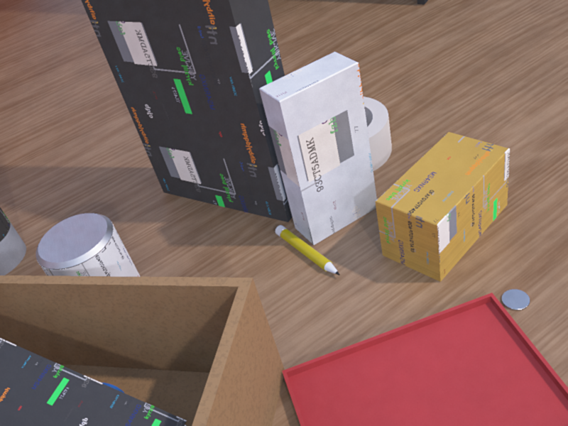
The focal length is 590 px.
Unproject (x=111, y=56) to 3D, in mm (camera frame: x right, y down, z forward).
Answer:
(-187, -169, 638)

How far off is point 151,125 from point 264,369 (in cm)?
34.0

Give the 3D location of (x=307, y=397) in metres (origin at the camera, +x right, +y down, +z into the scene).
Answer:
(0.020, 0.154, 0.491)

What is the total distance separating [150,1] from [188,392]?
0.36 metres

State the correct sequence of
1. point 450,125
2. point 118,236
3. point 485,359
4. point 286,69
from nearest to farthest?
point 485,359 < point 118,236 < point 450,125 < point 286,69

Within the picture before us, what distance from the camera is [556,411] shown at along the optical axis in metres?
0.44

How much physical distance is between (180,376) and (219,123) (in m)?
0.26

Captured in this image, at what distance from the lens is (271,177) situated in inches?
24.92

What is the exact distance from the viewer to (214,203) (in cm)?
72.0

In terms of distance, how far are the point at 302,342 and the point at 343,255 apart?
11.3 cm

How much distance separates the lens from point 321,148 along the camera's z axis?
1.880ft

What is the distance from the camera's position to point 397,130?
30.06 inches

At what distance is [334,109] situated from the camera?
21.98 inches

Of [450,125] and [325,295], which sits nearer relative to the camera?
[325,295]

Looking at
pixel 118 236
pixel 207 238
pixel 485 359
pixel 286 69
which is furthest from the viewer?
pixel 286 69

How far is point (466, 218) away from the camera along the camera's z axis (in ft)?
1.81

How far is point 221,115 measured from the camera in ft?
2.00

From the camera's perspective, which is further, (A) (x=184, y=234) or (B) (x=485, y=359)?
(A) (x=184, y=234)

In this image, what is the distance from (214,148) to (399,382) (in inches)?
12.48

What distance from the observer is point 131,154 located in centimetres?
85.6

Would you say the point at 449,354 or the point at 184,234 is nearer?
the point at 449,354

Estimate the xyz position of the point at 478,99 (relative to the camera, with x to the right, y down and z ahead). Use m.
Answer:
(0.257, -0.151, 0.781)

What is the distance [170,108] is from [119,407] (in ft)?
1.09
